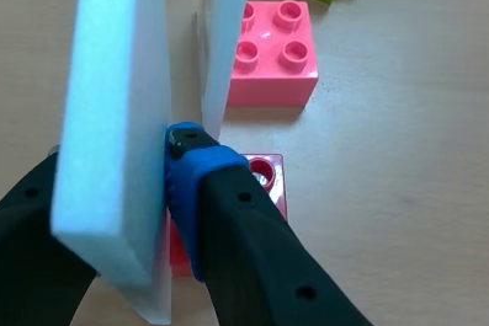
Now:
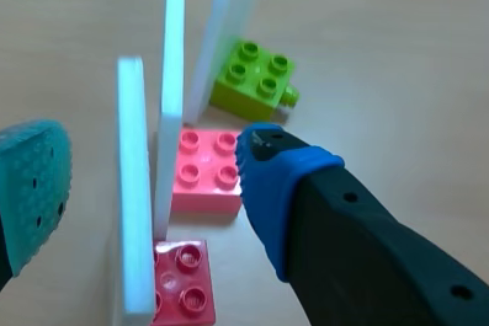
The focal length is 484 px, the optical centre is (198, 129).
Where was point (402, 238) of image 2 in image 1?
on the gripper
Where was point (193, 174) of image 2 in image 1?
[251, 54]
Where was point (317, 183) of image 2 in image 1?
on the gripper
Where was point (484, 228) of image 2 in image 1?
out of view
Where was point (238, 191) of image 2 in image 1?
[308, 73]
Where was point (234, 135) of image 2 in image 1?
[299, 4]
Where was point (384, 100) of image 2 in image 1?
out of view
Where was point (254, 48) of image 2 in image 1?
out of view
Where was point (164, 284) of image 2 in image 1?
hidden
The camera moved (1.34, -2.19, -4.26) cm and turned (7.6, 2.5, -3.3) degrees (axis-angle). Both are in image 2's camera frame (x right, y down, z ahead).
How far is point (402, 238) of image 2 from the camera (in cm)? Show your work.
Match in image 1: it moves with the camera, so can't triangulate
Depth by eye: about 6.1 cm
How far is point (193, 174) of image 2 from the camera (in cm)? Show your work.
Match in image 1: (251, 54)
Lens distortion: small
Corrected for the turn = (251, 54) rotated by (-7.6, -2.5, 3.3) degrees = (232, 121)
Shift in y = 121 - 174 = -53 px
Pixels from centre = 121 - 129 = -8 px
Depth = (focal length * move down - pixels from centre * move ahead) / shift = (484 * (-2.19) - (-8) * (-4.26)) / (-53) = (-1059.96 - 34.08) / (-53) = -1094.04 / (-53) = 20.6 cm
